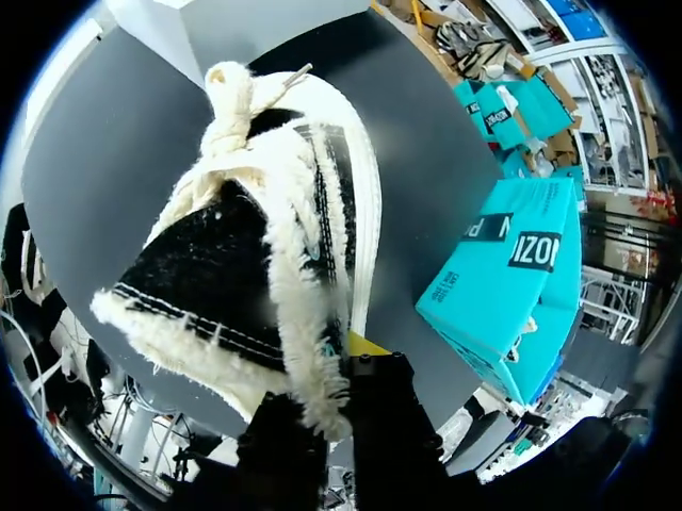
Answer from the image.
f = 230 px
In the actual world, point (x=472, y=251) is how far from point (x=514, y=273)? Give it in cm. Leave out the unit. 8.2
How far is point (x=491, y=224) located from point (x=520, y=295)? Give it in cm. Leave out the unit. 13.7
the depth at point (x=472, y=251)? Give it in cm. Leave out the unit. 27.8
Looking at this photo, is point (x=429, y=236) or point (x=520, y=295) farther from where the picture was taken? point (x=429, y=236)
